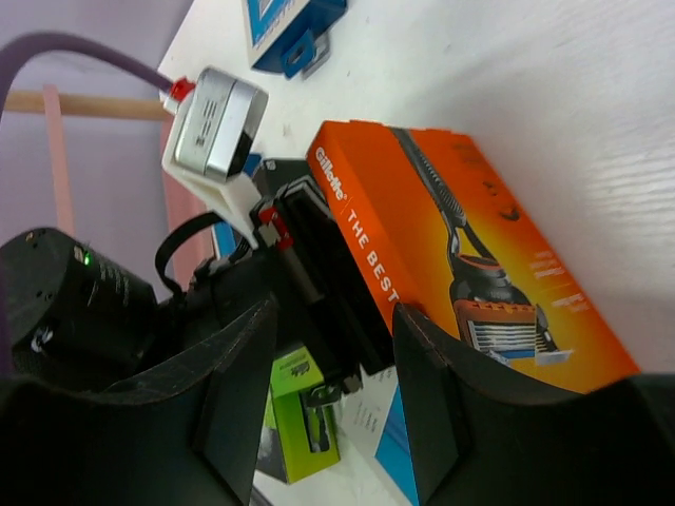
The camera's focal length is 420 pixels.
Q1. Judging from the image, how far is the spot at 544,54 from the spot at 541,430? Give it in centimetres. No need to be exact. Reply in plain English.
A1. In the real scene, the spot at 544,54 and the spot at 541,430 are separated by 21 cm, point to point.

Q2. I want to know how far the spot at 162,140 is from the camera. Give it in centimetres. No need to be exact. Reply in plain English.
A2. The spot at 162,140 lies at roughly 71 cm from the camera.

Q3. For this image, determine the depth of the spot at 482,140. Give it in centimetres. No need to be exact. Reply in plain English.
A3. Measured from the camera, the spot at 482,140 is 23 cm away.

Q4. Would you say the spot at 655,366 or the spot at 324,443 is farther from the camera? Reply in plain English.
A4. In this photo, of the spot at 655,366 and the spot at 324,443, the more distant one is the spot at 324,443.

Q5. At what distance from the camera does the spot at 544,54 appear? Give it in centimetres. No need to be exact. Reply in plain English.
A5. The camera is separated from the spot at 544,54 by 20 cm.

